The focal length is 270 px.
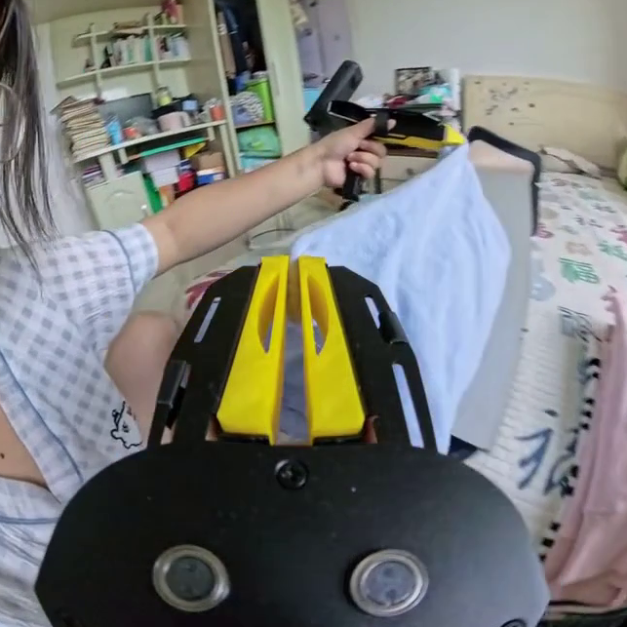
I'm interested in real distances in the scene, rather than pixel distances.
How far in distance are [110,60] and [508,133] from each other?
3.543m

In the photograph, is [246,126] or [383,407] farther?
[246,126]

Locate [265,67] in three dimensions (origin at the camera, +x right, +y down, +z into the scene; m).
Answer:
(-0.442, -2.378, 1.938)

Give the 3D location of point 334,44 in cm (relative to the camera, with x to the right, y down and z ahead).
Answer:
(30.9, -294.2, 207.1)

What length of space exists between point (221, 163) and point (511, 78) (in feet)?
8.969

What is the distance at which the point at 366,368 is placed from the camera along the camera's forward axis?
7.6cm

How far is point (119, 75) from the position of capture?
1.430 metres

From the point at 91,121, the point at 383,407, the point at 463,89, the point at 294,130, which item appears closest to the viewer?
the point at 383,407

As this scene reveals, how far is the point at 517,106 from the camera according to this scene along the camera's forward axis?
144.5cm

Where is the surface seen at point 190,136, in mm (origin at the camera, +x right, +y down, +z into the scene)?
(-1118, -1573, 1963)

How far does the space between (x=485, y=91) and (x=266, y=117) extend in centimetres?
208.3

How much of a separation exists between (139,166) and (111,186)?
0.456 metres

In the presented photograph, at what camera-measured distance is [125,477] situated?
4.4cm

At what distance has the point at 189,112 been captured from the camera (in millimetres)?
1877

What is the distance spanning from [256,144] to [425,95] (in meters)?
1.652

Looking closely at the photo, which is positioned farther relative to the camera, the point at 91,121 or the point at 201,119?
the point at 201,119

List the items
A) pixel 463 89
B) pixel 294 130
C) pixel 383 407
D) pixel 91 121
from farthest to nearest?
pixel 294 130 > pixel 463 89 > pixel 91 121 > pixel 383 407

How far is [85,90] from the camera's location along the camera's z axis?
1.314 metres

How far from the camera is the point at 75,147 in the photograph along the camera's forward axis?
1225 millimetres

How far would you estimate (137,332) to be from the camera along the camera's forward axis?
1.501ft

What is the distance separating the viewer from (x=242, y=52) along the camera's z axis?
169.6cm

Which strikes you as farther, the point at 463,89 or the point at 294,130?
the point at 294,130
